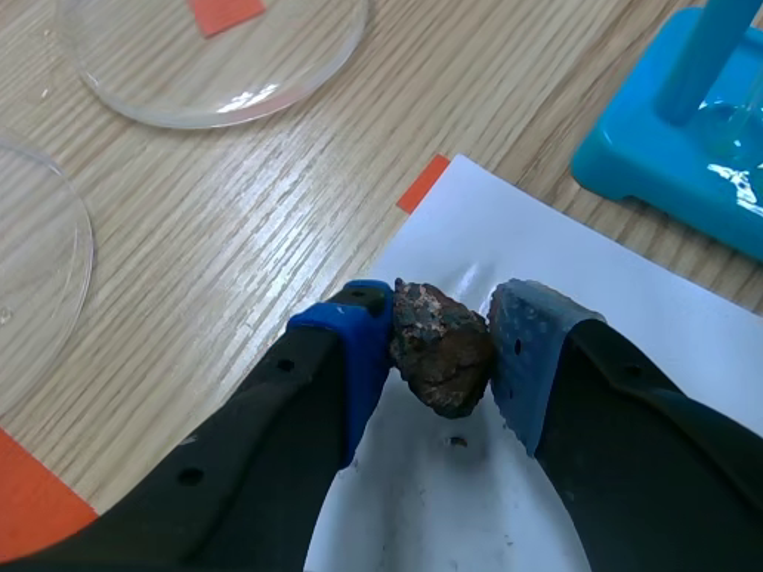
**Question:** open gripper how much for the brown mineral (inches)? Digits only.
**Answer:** 0.9

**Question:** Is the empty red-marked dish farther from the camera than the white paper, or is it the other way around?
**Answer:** empty red-marked dish

